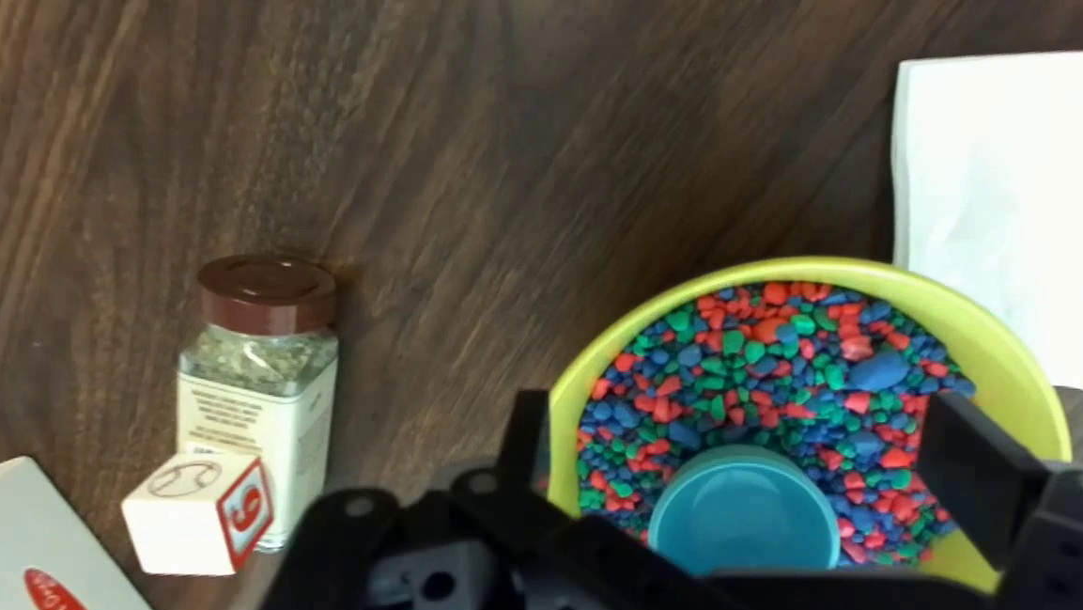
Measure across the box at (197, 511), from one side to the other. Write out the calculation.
Real size ≈ 4.0 cm
Opposite edges: (197, 456), (199, 574)
Apparent size = √((199 − 197)² + (574 − 456)²) = 118 px
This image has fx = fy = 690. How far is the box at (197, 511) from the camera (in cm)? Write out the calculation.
Depth = focal length × real size ÷ apparent size = 690 × 4.0 ÷ 118 = 23.4 cm
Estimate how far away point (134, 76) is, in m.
0.241
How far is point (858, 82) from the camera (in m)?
0.234
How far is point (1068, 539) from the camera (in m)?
0.093
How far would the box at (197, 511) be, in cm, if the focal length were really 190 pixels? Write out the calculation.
Depth = focal length × real size ÷ apparent size = 190 × 4.0 ÷ 118 = 6.4 cm
